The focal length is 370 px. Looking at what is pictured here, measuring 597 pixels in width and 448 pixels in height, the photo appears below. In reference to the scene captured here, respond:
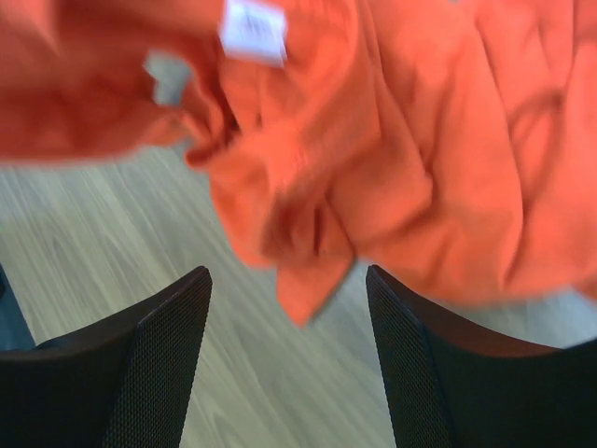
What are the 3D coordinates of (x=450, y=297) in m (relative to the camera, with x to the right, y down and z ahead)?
(0.078, 0.037, 0.190)

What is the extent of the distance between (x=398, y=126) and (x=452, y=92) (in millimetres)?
28

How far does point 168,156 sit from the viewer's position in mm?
299

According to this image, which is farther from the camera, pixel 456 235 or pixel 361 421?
pixel 361 421

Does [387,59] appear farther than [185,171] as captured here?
No

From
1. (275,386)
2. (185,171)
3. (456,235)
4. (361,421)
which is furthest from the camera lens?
(185,171)

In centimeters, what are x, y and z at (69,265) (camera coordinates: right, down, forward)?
(-23.3, 3.9, 36.8)

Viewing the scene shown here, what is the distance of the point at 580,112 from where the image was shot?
15.7 centimetres

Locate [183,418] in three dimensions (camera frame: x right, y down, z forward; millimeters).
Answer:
(-37, 61, 117)

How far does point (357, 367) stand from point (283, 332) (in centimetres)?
5.5

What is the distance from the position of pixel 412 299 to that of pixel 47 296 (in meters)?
0.417

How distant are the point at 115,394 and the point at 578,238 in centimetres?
17.3

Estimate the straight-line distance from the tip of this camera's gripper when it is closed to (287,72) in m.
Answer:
0.087

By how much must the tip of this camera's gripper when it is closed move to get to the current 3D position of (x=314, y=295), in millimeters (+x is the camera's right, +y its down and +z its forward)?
(14, 23, 77)

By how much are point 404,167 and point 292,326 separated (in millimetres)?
130

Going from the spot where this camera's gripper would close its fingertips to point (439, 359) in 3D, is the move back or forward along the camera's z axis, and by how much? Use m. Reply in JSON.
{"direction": "back", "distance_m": 0.077}

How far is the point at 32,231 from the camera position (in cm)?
40.3

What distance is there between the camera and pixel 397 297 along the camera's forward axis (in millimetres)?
106

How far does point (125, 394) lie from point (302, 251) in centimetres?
13.1

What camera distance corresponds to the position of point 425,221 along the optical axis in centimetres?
19.0

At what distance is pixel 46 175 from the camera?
387mm

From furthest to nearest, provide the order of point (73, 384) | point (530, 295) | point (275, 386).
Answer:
1. point (275, 386)
2. point (530, 295)
3. point (73, 384)

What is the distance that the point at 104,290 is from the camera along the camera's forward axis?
34.2 cm

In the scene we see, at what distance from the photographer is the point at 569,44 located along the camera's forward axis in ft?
0.516

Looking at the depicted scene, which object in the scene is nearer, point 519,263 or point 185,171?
point 519,263

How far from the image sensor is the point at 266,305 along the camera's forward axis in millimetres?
256

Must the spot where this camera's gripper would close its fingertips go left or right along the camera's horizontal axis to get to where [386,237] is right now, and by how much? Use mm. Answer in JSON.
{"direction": "right", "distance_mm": 51}
